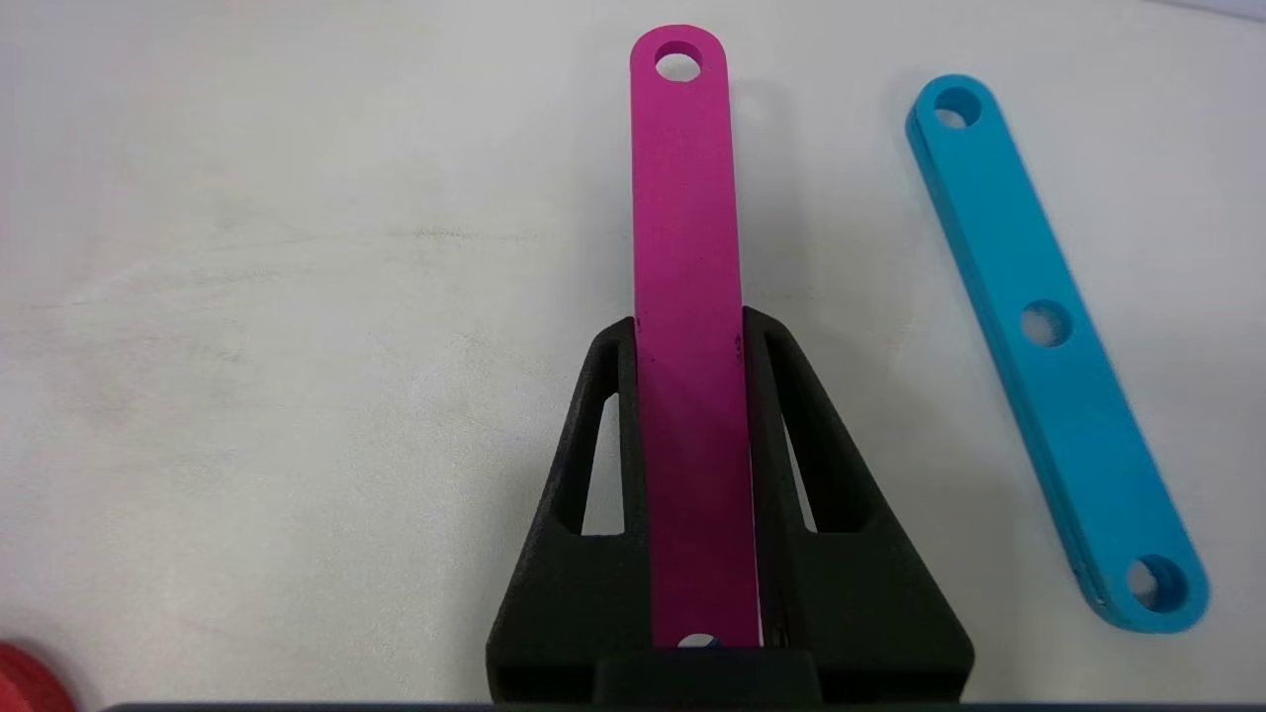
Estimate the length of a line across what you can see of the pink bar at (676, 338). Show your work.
Actual span: about 2.0 cm
Edge pixels: (634, 341), (741, 335)
Apparent span = sqrt((741 - 634)^2 + (341 - 335)^2) = 107 px
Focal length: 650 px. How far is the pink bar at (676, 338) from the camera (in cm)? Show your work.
Distance from the camera = focal length * actual span / apparent span = 650 * 2.0 / 107 = 12.1 cm
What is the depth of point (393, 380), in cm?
13.9
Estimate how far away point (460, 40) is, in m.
0.160
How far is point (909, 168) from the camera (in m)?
0.144
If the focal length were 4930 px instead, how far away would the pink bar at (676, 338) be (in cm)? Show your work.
Distance from the camera = focal length * actual span / apparent span = 4930 * 2.0 / 107 = 92.1 cm
